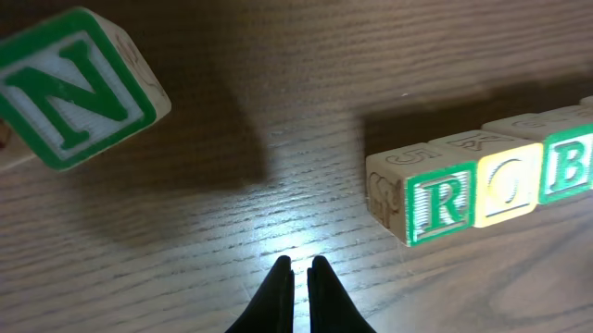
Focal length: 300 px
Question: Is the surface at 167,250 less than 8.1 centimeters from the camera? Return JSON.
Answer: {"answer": false}

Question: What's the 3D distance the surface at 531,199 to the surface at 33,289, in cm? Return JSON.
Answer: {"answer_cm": 19.0}

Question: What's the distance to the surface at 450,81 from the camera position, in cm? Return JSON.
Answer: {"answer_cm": 12.9}

